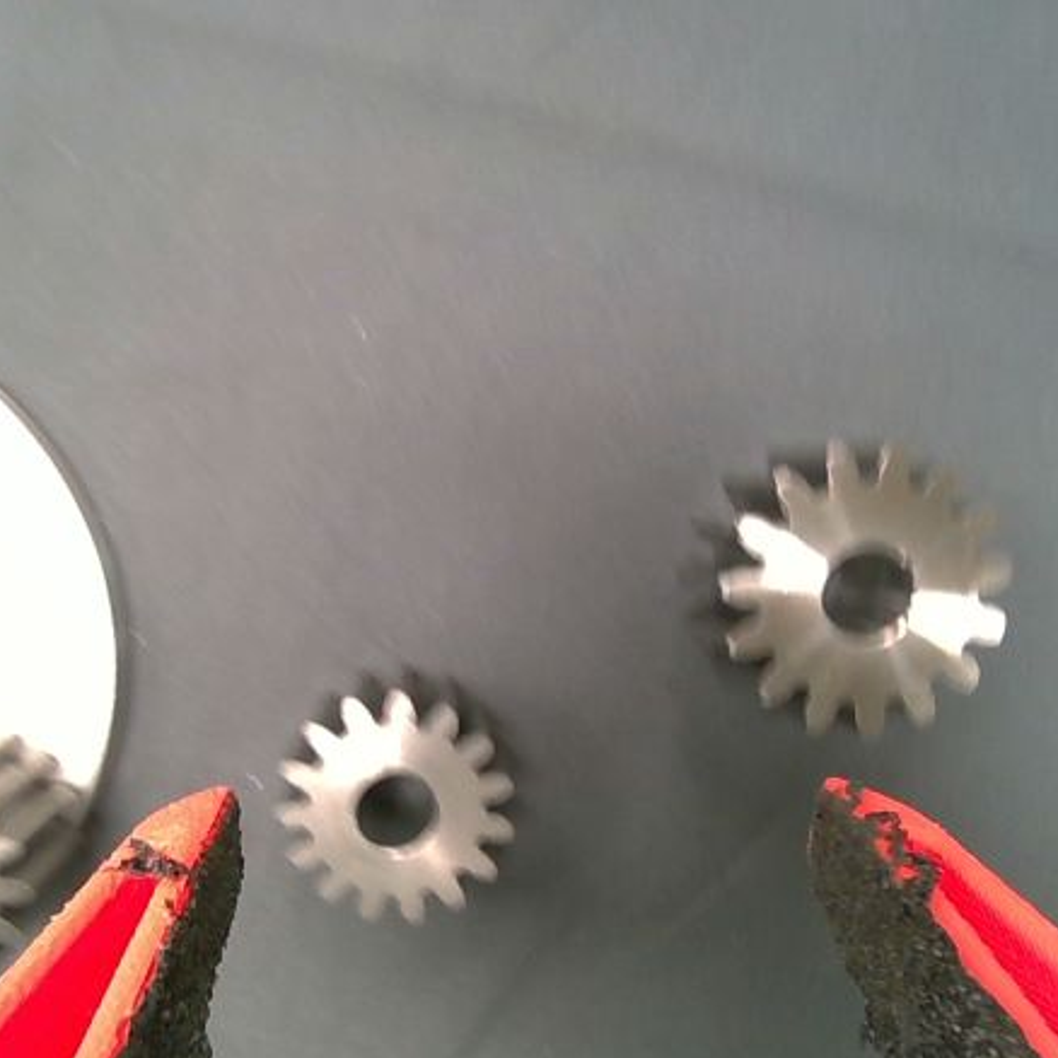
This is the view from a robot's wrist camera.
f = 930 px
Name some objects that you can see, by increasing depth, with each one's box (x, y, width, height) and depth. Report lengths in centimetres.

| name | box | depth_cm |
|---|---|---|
| metal gear | [720, 442, 290, 292] | 15.0 |
| metal gear | [280, 688, 235, 235] | 16.0 |

